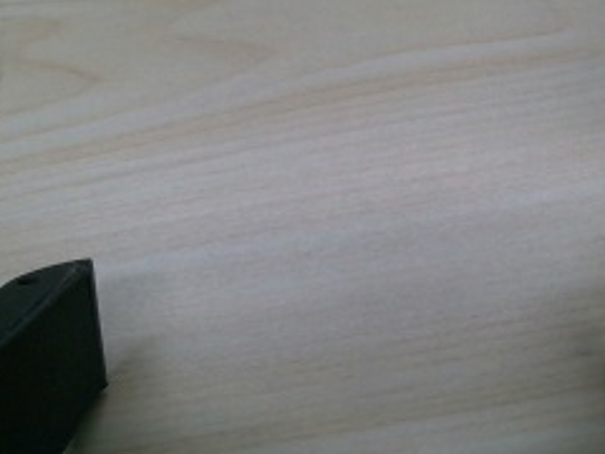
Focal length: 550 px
Operator: Work out how far the point at <578, 452> is from the camera's viewpoint. No need to be exact.
Robot: About 93 millimeters from the camera.
Operator: Work out how far the point at <213, 230> is from the camera's viewpoint. No need to be exact.
Robot: About 115 millimeters from the camera.
Operator: Work out how far the point at <187, 235> is from the camera's viewpoint. No need to be exact.
Robot: About 115 millimeters from the camera.
